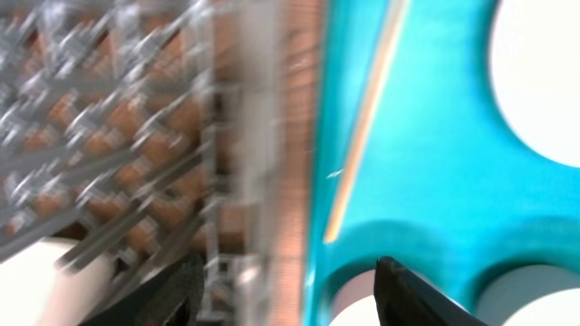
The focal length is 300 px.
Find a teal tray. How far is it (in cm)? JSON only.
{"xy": [464, 207], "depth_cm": 24.7}
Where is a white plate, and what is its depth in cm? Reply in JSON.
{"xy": [535, 51], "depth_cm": 20.3}
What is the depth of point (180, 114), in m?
0.227
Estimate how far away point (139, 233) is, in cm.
26.0
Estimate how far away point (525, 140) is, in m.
0.214
